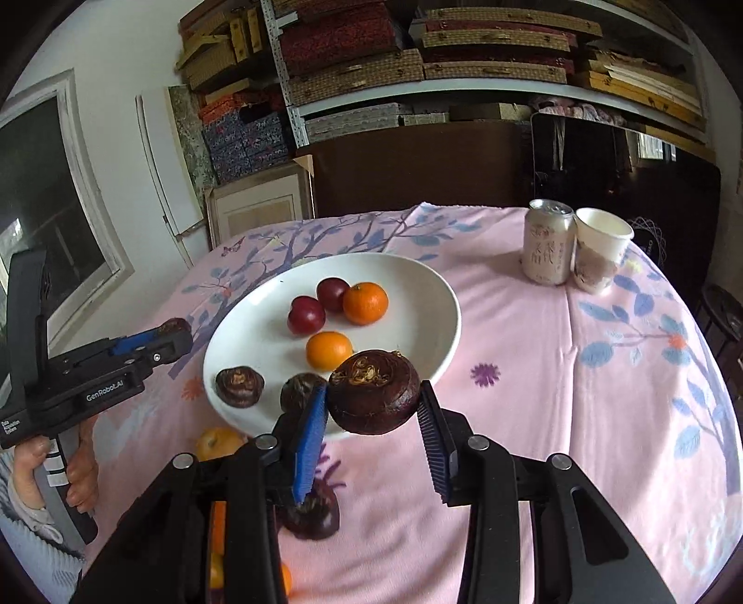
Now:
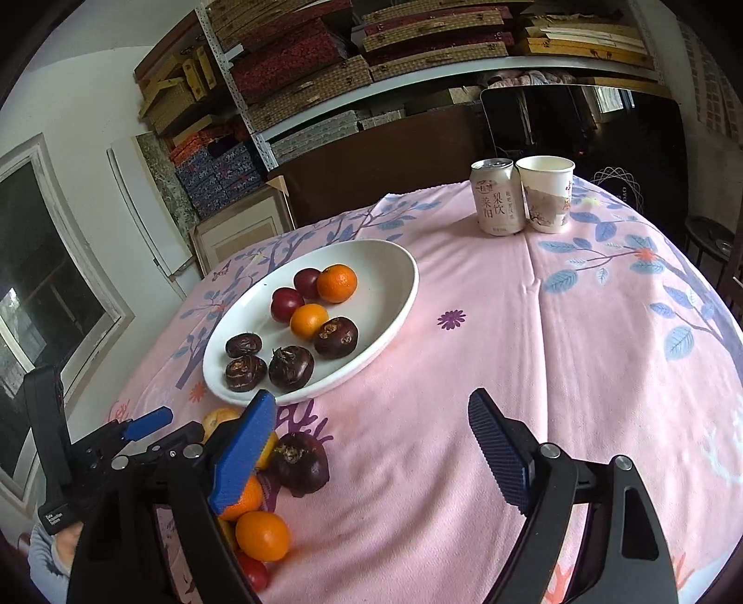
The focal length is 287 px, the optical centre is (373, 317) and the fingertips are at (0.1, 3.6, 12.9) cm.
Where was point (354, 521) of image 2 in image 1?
[360, 574]
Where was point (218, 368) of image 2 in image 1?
[218, 374]
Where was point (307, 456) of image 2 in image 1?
[319, 507]
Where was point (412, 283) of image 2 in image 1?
[454, 328]
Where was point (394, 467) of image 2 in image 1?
[409, 528]
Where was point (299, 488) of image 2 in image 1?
[305, 534]
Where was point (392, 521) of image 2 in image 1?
[400, 580]
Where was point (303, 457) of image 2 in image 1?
[316, 508]
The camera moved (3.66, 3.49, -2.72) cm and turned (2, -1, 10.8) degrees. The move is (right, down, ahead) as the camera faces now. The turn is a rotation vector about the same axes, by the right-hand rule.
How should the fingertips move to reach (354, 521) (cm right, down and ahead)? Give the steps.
In image 1: (360, 574)
Lens distortion: too large to triangulate
Depth by eye ≈ 14.5 cm
Right of the camera ≈ -1.2 cm
Down from the camera ≈ 12.7 cm
From the fingertips = (right, down, depth) − fingertips = (-1.2, 12.7, 14.5) − (0.1, 3.6, 12.9) = (-1.3, 9.1, 1.6) cm
Between the fingers? no
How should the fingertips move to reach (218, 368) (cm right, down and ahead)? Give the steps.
In image 1: (218, 374)
Lens distortion: noticeable, but triangulation still works here
Without the rotation = (218, 374) rotated by (-2, 1, -10.8) degrees = (237, 412)
Disparity in y = 412 − 368 = 44 px
Pixels from centre = 412 − 317 = 95 px
Depth = (focal length × move down − pixels from centre × move ahead) / disparity = (287 × 3.49 − 95 × (-2.72)) / 44 = (1001.63 − (-258.4)) / 44 = 1260.03 / 44 = 28.6 cm
Right of the camera ≈ -17.6 cm
Down from the camera ≈ 5.8 cm
From the fingertips = (right, down, depth) − fingertips = (-17.6, 5.8, 28.6) − (0.1, 3.6, 12.9) = (-17.7, 2.2, 15.7) cm
Between the fingers? no
